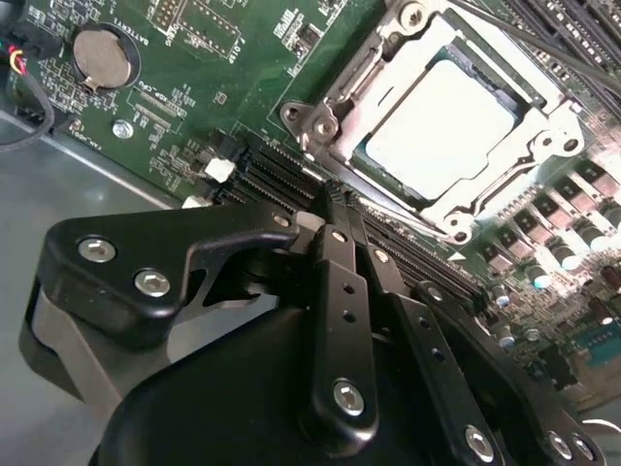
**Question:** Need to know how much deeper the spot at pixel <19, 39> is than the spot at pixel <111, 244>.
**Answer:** 0.049 metres

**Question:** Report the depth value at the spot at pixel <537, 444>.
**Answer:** 0.076 metres

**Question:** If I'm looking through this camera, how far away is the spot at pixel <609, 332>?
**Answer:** 0.200 metres

